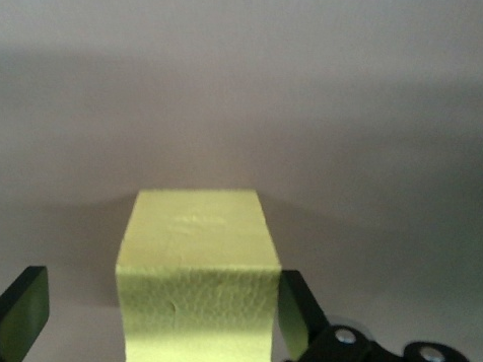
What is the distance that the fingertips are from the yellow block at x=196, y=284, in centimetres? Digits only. 3.1
